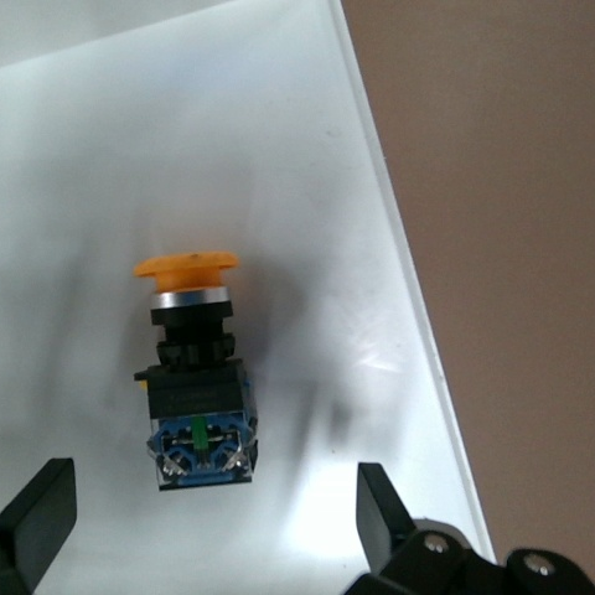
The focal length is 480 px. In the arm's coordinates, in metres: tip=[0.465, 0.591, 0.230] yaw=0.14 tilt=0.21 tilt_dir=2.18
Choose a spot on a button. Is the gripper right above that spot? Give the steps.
Button: pixel (191, 371)
Going straight down, the gripper lands at: (220, 474)
Gap right in the picture ≈ -0.009 m
Gap up in the picture ≈ 0.035 m
Picture right, in the arm's axes = (cos(yaw), sin(yaw)) = (cos(0.14), sin(0.14)) = (0.990, 0.140)
Picture up, in the arm's axes = (-sin(yaw), cos(yaw)) = (-0.140, 0.990)
Move = gap right × picture right + gap up × picture up = -0.009 × (0.990, 0.140) + 0.035 × (-0.140, 0.990) = (-0.014, 0.033) m
Target = tip + move = (0.465, 0.591) + (-0.014, 0.033) = (0.451, 0.624) m
Length of the move = √((-0.014)² + 0.033²) = 0.036 m
Lined up (within 0.02 m)? 0.036 ≥ 0.02, so no
